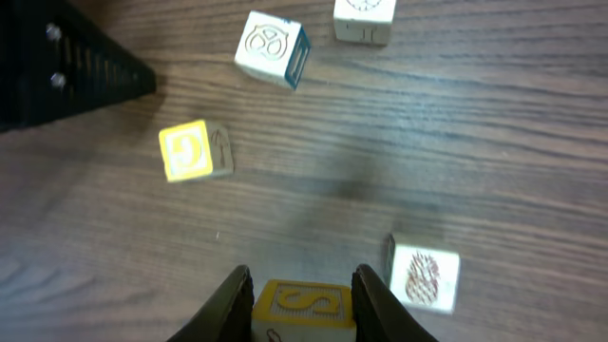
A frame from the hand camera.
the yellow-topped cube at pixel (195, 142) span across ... 1.5 inches
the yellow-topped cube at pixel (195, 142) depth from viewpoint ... 6.8 inches
